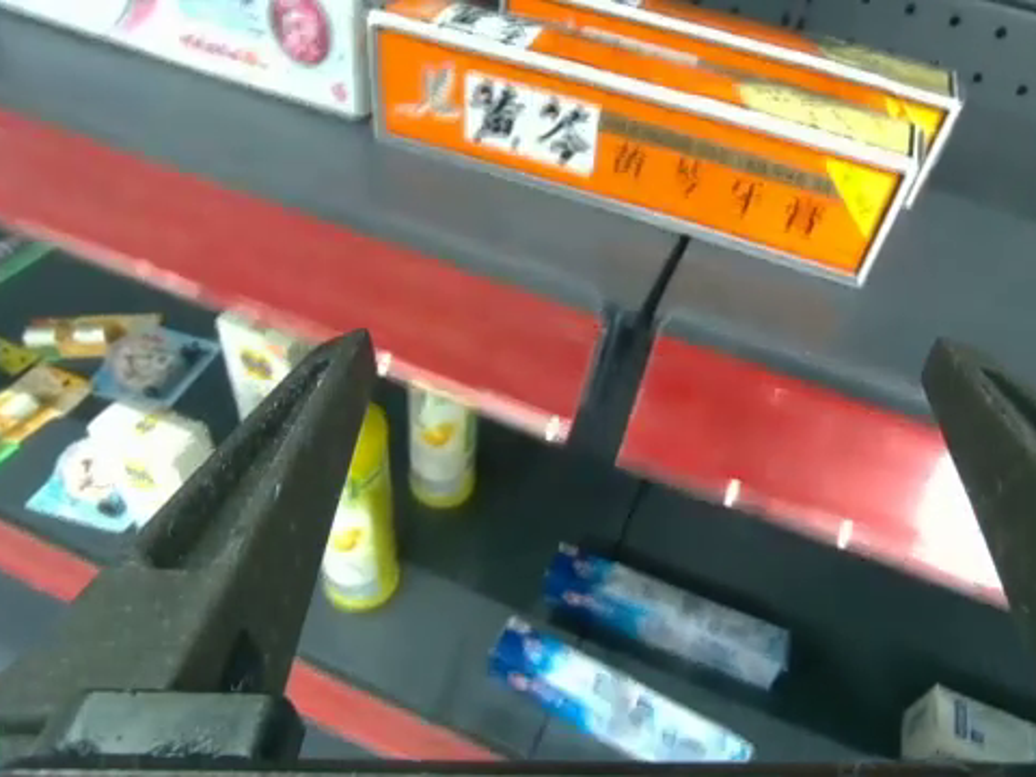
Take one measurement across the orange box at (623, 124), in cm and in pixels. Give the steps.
Real size ~ 19.2 cm
Edge pixels: (370, 48), (899, 208)
Size in the image = sqrt((899 - 370)**2 + (208 - 48)**2) = 553 px
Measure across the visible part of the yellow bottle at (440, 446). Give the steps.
Real size ~ 5.6 cm
Edge pixels: (409, 446), (475, 446)
Size in the image = 475 - 409 = 66 px
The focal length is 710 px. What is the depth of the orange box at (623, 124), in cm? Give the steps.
Distance = focal length * real size / size in the image = 710 * 19.2 / 553 = 24.7 cm
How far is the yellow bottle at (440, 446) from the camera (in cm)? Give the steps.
Distance = focal length * real size / size in the image = 710 * 5.6 / 66 = 60.2 cm
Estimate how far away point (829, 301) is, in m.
0.240
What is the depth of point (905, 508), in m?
0.211
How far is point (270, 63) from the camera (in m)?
0.284
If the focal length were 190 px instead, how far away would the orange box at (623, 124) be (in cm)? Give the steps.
Distance = focal length * real size / size in the image = 190 * 19.2 / 553 = 6.6 cm
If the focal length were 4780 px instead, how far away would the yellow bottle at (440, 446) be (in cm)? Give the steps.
Distance = focal length * real size / size in the image = 4780 * 5.6 / 66 = 405.6 cm
